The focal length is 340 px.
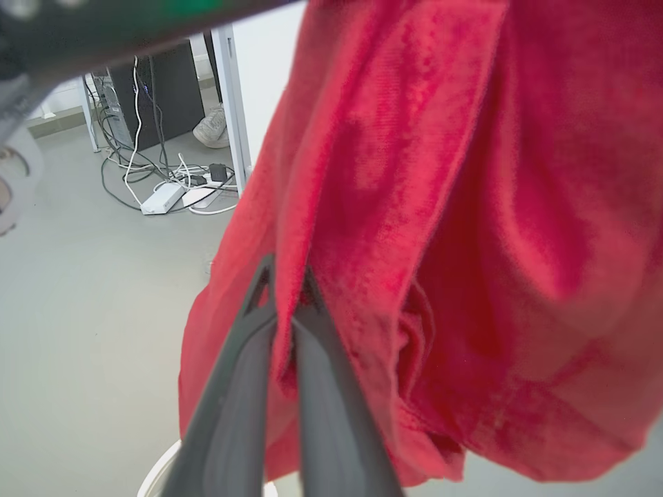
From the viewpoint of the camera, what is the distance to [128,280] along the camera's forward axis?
812 millimetres

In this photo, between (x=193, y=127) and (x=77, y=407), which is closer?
(x=77, y=407)

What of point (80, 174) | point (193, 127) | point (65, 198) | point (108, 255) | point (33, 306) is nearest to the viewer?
point (33, 306)

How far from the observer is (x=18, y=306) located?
72.6 cm

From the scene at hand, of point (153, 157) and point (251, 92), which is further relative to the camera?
point (153, 157)

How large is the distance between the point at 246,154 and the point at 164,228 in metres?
0.441

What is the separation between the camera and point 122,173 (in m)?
1.355

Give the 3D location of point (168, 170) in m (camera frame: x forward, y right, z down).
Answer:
(1.310, -0.671, -0.320)

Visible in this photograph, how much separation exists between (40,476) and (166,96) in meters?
1.439

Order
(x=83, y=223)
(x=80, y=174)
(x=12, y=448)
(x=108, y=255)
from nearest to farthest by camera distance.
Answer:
(x=12, y=448)
(x=108, y=255)
(x=83, y=223)
(x=80, y=174)

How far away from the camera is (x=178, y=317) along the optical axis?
715 millimetres

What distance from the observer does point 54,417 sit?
515 millimetres

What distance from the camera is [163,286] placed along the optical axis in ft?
2.613

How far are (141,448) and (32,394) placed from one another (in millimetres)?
269

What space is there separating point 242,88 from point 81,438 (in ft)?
2.336

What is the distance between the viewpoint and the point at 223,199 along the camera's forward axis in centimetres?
117.8

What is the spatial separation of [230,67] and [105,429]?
710 millimetres

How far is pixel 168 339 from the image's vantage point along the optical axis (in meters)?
0.662

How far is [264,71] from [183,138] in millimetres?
1135

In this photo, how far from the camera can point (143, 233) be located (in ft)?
3.260

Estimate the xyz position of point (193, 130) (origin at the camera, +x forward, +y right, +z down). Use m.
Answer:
(1.458, -0.625, -0.535)

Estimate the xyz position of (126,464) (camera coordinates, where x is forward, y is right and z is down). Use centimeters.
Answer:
(46.6, -30.9, 33.0)

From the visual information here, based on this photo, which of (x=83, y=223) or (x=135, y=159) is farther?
(x=135, y=159)
